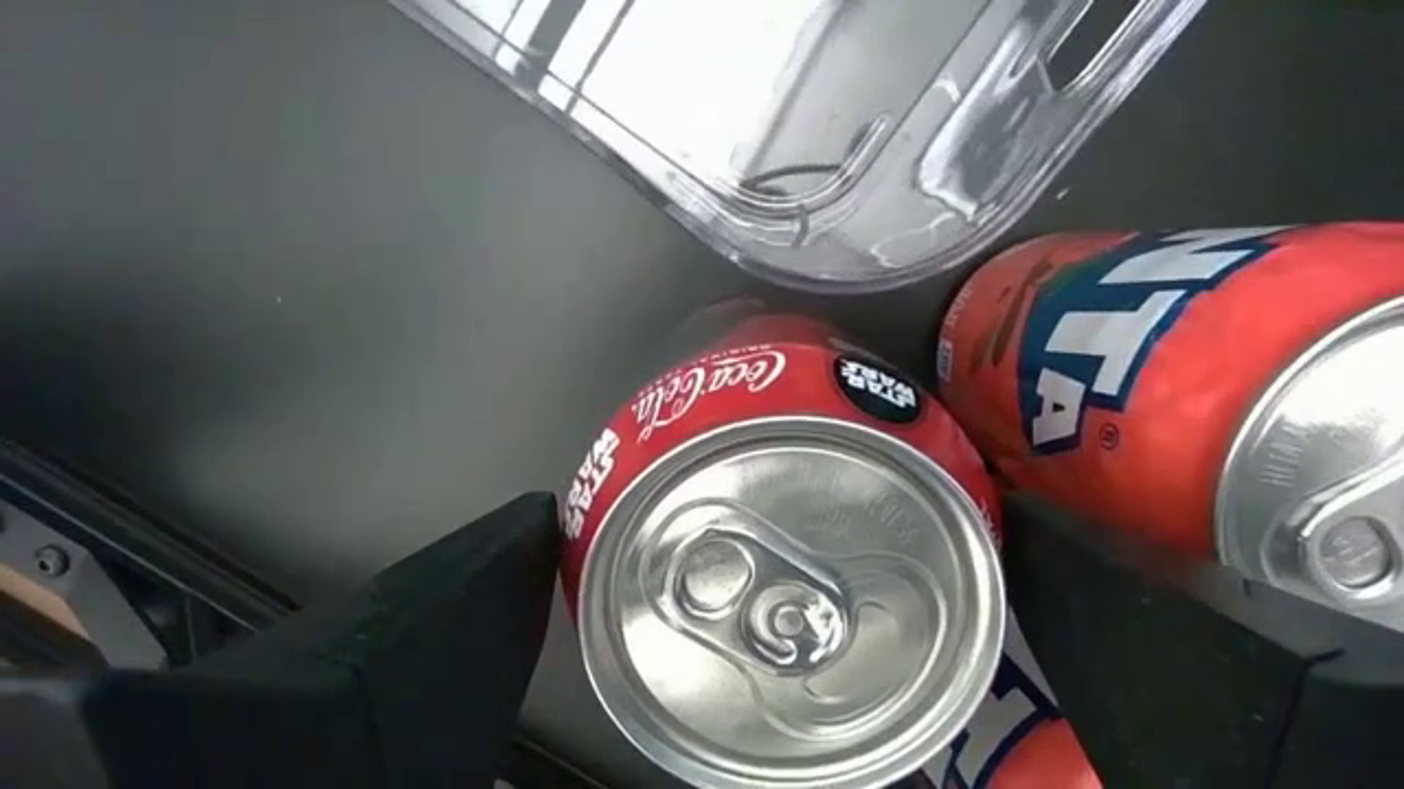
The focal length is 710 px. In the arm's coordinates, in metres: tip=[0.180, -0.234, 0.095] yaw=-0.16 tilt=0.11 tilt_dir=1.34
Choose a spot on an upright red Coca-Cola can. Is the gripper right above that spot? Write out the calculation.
Upright red Coca-Cola can: at (779, 579)
Going straight down, the gripper lands at: (773, 524)
Gap right in the image ≈ -0.001 m
Gap up in the image ≈ 0.001 m
Image right, in the arm's axes = (cos(yaw), sin(yaw)) = (cos(-0.16), sin(-0.16)) = (0.987, -0.159)
Image up, in the arm's axes = (-sin(yaw), cos(yaw)) = (0.159, 0.987)
Move = gap right × image right + gap up × image up = -0.001 × (0.987, -0.159) + 0.001 × (0.159, 0.987) = (-0.001, 0.001) m
Target = tip + move = (0.180, -0.234) + (-0.001, 0.001) = (0.179, -0.233) m
Distance to move = √((-0.001)² + 0.001²) = 0.001 m
Lined up (within 0.02 m)? 0.001 < 0.02, so yes
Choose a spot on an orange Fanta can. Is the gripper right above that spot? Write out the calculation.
Orange Fanta can: at (1185, 417)
Going straight down, the gripper lands at: (773, 524)
Gap right in the image ≈ 0.052 m
Gap up in the image ≈ 0.021 m
Image right, in the arm's axes = (cos(yaw), sin(yaw)) = (cos(-0.16), sin(-0.16)) = (0.987, -0.159)
Image up, in the arm's axes = (-sin(yaw), cos(yaw)) = (0.159, 0.987)
Move = gap right × image right + gap up × image up = 0.052 × (0.987, -0.159) + 0.021 × (0.159, 0.987) = (0.055, 0.012) m
Target = tip + move = (0.180, -0.234) + (0.055, 0.012) = (0.235, -0.222) m
Distance to move = √(0.055² + 0.012²) = 0.056 m
Lined up (within 0.02 m)? 0.056 ≥ 0.02, so no
